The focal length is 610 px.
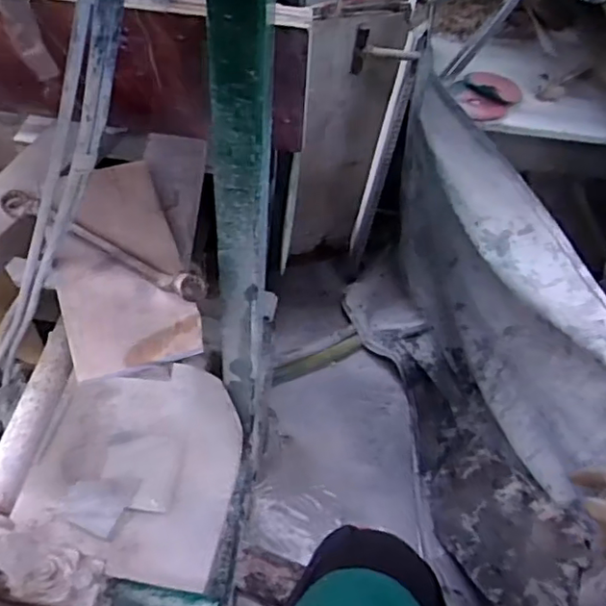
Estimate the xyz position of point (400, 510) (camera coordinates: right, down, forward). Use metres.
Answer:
(0.213, 0.454, 1.381)

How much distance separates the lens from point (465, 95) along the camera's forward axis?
993 mm

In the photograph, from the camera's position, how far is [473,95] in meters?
0.974

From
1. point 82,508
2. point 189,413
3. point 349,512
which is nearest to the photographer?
point 82,508

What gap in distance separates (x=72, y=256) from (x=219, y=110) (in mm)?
236

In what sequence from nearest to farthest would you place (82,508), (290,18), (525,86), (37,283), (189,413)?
(290,18), (37,283), (82,508), (189,413), (525,86)

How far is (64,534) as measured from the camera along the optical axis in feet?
2.651

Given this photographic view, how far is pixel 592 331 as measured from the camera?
0.800 metres

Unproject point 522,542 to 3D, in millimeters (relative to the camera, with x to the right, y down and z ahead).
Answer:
(383, 417, 1109)

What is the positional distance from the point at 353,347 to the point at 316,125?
1.894 feet

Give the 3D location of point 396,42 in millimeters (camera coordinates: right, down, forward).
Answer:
(176, -492, 1145)

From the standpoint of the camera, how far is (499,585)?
44.51 inches

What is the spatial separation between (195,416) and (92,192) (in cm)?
40.6

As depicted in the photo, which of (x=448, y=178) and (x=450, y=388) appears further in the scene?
(x=450, y=388)

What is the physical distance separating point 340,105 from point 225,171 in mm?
769

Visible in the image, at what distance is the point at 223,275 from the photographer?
658 mm

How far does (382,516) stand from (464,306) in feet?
1.721

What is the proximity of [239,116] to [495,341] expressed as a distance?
75.4 cm

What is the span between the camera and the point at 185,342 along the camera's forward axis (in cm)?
58.9

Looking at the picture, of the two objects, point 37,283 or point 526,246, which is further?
point 526,246

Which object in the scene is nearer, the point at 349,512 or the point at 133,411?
the point at 133,411

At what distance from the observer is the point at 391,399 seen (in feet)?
4.975

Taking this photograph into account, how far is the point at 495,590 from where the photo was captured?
1.127 m
